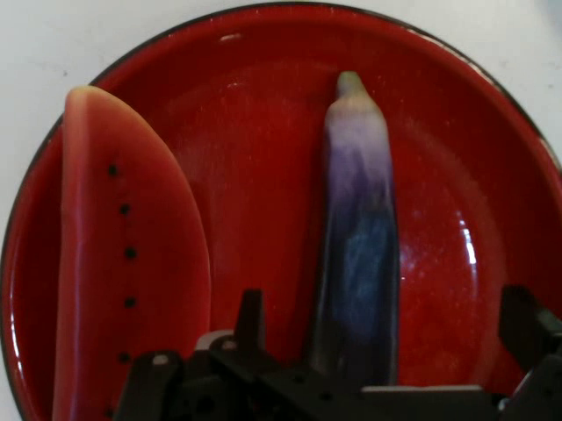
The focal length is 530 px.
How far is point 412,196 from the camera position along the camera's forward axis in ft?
0.82

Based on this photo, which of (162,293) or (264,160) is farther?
(264,160)

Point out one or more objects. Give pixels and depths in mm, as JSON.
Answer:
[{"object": "long purple toy eggplant", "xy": [360, 245], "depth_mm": 213}]

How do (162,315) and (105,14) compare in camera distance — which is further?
(105,14)

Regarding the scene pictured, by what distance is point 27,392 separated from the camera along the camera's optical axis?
219 millimetres

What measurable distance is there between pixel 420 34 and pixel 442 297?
0.386 feet

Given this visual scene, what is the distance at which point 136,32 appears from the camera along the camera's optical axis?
0.28 m

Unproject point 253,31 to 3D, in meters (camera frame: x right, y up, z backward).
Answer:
(-0.013, 0.080, -0.237)

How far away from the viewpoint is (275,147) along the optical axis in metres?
0.26

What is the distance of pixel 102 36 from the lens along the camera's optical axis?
0.28 metres

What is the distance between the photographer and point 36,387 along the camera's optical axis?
222 mm

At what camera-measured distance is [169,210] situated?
0.21 metres

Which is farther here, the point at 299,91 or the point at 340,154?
the point at 299,91

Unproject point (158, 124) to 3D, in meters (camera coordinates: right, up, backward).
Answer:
(-0.059, 0.041, -0.254)

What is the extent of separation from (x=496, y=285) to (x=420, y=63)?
105 mm

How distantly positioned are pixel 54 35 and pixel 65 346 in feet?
0.58

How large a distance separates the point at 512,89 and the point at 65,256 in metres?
0.21

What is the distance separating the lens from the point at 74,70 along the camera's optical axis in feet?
0.90
